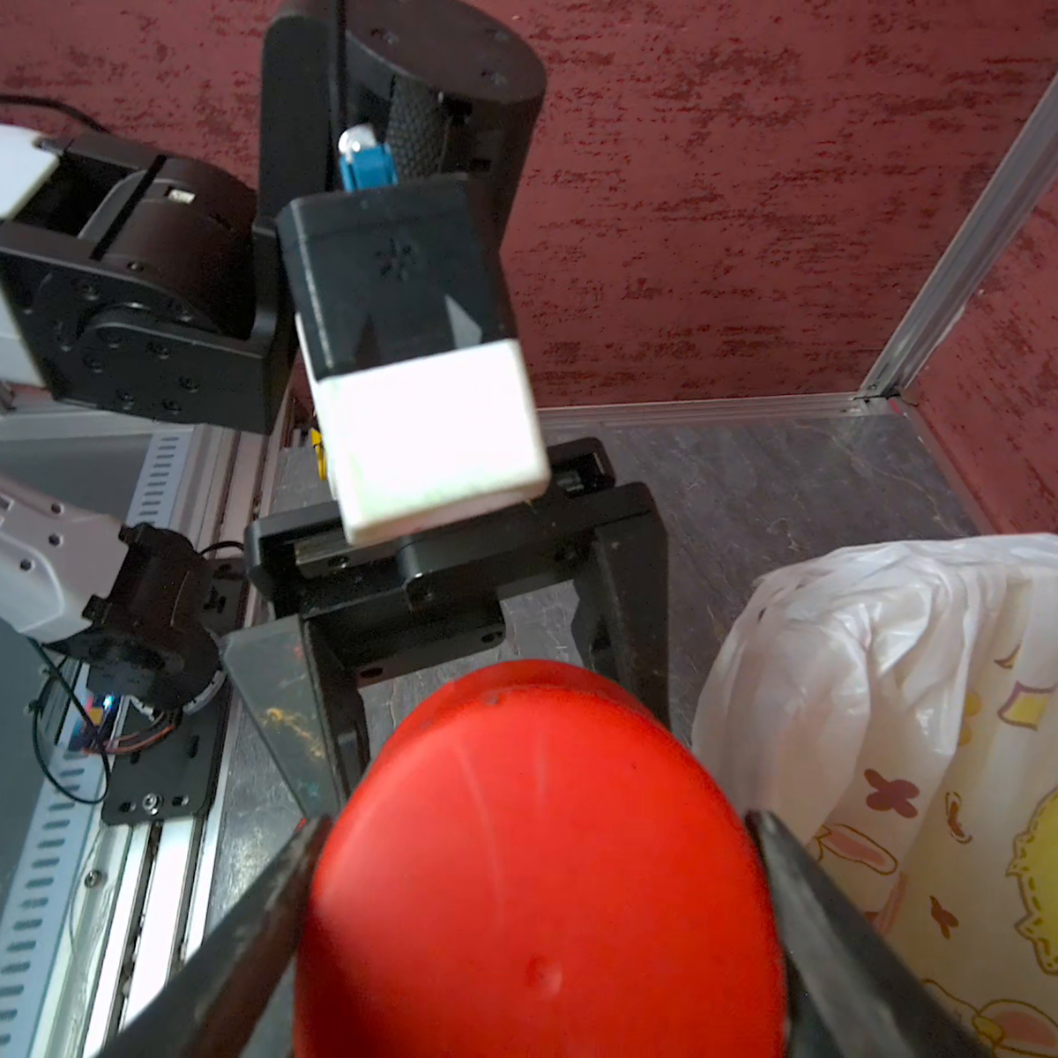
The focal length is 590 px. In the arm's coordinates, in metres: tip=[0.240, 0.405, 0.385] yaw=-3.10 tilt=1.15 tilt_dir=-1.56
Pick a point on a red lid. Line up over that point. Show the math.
Red lid: pixel (542, 894)
Where the gripper would land: (533, 856)
Gap right in the picture ≈ 0.000 m
Gap up in the picture ≈ -0.008 m
Picture right, in the arm's axes = (cos(yaw), sin(yaw)) = (cos(-3.10), sin(-3.10)) = (-0.999, -0.042)
Picture up, in the arm's axes = (-sin(yaw), cos(yaw)) = (0.042, -0.999)
Move = gap right × picture right + gap up × picture up = 0.000 × (-0.999, -0.042) + (-0.008) × (0.042, -0.999) = (0.000, 0.008) m
Target = tip + move = (0.240, 0.405) + (0.000, 0.008) = (0.240, 0.413) m
Length of the move = √(0.000² + 0.008²) = 0.008 m
Lined up before moving (within 0.02 m)? 0.008 < 0.02, so yes
